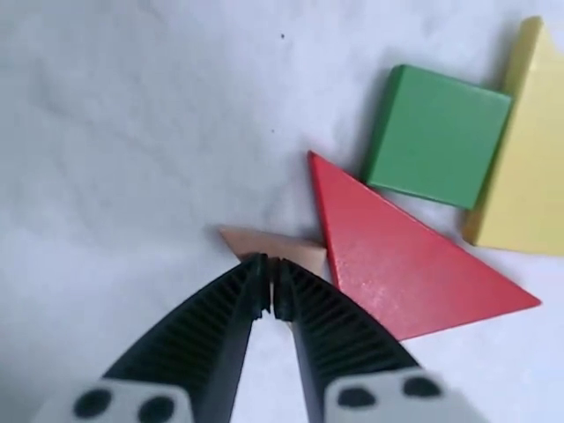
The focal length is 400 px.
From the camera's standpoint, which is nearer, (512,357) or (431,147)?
(431,147)

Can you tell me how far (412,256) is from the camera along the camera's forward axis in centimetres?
12.6

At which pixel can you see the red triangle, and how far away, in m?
(405, 274), 0.127 m

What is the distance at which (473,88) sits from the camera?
11.2 centimetres

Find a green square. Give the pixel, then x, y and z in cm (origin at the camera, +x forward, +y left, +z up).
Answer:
(436, 136), at (11.4, -4.5, 2.0)

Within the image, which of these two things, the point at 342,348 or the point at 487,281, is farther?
the point at 487,281

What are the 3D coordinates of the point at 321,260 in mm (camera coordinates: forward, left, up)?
(125, -14, -17)

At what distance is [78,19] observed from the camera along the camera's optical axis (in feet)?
0.364

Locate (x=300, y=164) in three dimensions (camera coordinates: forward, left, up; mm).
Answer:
(124, -7, 13)

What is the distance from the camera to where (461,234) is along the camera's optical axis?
0.133 m

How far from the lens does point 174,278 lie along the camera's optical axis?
131 millimetres

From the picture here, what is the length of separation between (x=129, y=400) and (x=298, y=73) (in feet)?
0.303

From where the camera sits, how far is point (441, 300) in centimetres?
13.0

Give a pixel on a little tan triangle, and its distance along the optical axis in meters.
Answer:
[278, 249], 0.124 meters

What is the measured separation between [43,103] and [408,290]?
123mm

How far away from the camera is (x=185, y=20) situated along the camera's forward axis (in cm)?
11.2

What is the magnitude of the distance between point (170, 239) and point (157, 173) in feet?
0.070

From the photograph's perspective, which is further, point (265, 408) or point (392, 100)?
point (265, 408)

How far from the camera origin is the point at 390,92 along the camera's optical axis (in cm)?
11.4

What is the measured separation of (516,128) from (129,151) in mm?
112
